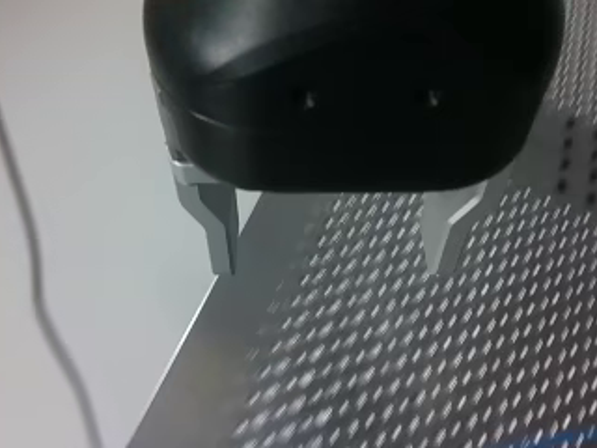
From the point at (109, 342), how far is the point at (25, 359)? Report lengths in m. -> about 0.055 metres
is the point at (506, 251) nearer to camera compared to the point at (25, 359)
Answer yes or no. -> no
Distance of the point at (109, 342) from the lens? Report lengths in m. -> about 0.395 metres
